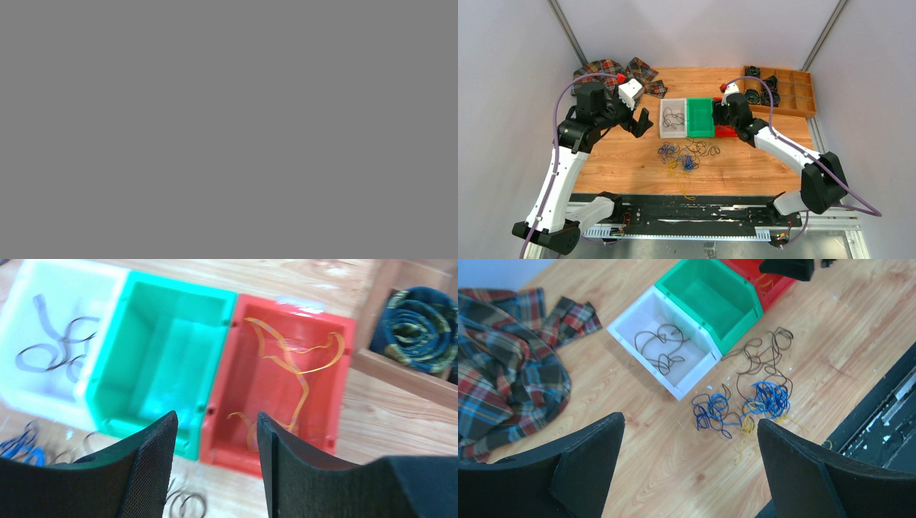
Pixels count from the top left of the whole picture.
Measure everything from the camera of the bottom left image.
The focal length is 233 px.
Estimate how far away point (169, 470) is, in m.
0.129
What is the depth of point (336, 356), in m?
0.230
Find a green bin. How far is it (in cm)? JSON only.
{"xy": [162, 351], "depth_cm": 31.1}
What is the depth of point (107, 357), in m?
0.232
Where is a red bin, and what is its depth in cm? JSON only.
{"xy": [324, 438], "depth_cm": 21.1}
